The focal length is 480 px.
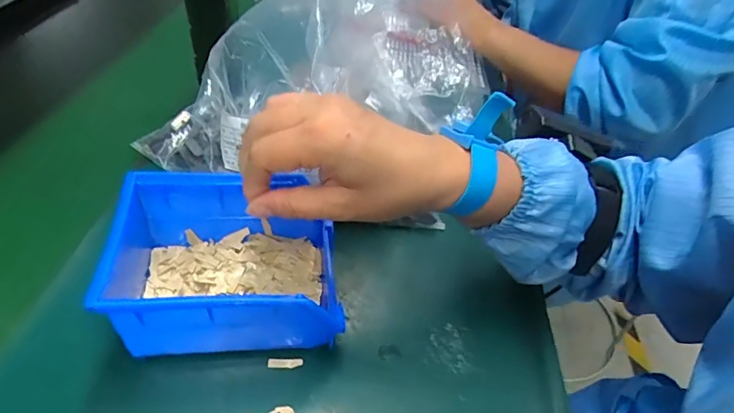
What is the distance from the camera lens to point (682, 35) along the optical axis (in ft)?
1.589

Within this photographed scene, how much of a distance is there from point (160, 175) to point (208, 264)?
7.1cm

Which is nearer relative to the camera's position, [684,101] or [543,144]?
[543,144]

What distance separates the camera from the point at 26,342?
30.3cm

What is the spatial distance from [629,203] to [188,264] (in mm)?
310

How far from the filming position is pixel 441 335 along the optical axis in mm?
341

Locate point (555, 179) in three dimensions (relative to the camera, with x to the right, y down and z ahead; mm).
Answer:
(116, -17, 294)

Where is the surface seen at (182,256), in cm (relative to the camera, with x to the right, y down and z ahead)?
(-13.5, 3.6, 34.9)

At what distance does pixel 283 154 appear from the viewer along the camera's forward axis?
0.244 m

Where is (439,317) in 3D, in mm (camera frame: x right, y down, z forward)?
(54, 82, 353)

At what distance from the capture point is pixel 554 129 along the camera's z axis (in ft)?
1.151

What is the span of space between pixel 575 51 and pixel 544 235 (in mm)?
403

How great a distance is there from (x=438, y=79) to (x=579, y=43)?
294 millimetres

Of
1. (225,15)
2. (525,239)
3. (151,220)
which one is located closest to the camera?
(525,239)

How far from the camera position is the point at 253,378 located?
0.992 ft

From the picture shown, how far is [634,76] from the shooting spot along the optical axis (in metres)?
0.514

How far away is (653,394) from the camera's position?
1.213ft

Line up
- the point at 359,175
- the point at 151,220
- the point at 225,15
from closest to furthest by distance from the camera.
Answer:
the point at 359,175 < the point at 151,220 < the point at 225,15

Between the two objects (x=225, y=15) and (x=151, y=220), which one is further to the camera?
(x=225, y=15)

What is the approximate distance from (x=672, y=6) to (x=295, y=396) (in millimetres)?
517

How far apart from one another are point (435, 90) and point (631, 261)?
21.8 centimetres

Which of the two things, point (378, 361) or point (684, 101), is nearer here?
point (378, 361)

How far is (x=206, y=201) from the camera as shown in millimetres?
336
